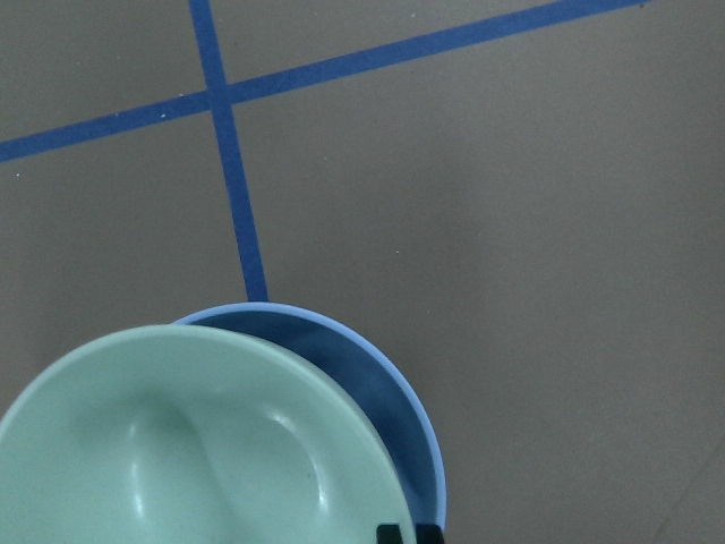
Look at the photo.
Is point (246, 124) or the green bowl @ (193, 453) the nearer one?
The green bowl @ (193, 453)
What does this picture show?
A pale green bowl overlaps a blue bowl on a grey surface marked with crossing lines of blue tape.
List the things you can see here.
There is a pale green bowl, a blue bowl, blue tape lines, a grey surface and a bit of something black at the bottom edge.
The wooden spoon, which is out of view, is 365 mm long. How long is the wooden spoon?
The wooden spoon is 365 mm long.
